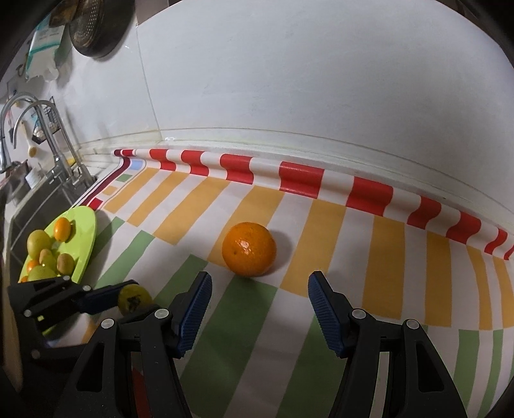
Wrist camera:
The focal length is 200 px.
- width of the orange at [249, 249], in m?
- ~0.040 m.
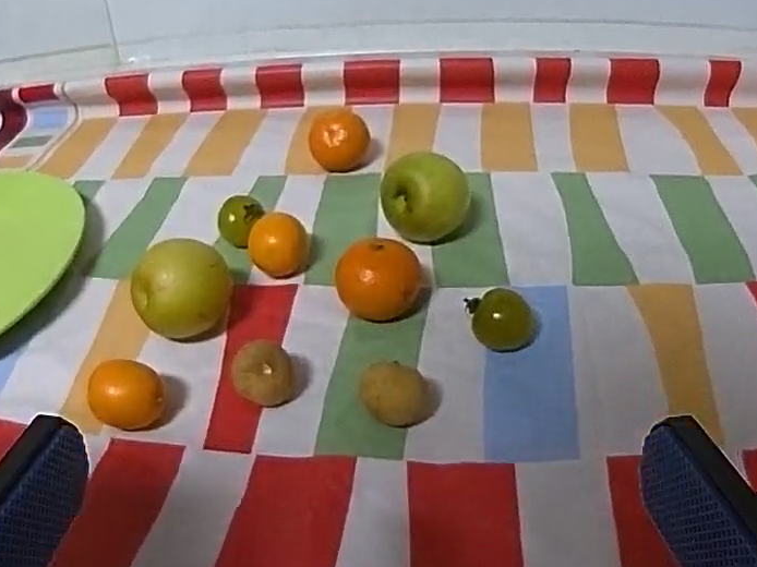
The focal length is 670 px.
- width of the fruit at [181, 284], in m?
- ~0.050 m.
